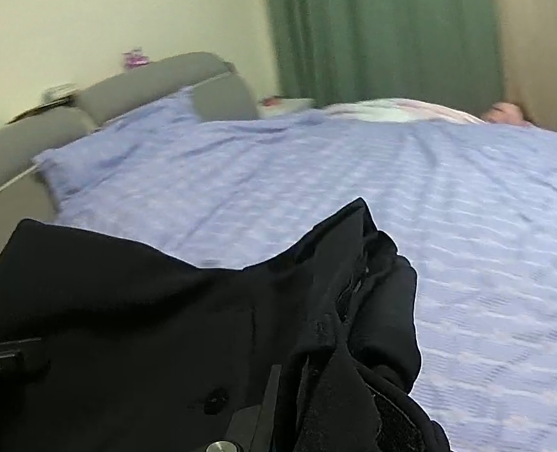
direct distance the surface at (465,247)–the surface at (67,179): 1.11 m
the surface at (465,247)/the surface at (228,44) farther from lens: The surface at (228,44)
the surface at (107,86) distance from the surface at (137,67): 0.22 m
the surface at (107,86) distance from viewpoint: 1.42 m
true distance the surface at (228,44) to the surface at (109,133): 1.30 m
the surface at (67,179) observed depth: 1.11 m
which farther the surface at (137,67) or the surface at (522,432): The surface at (137,67)
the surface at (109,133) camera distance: 1.26 m
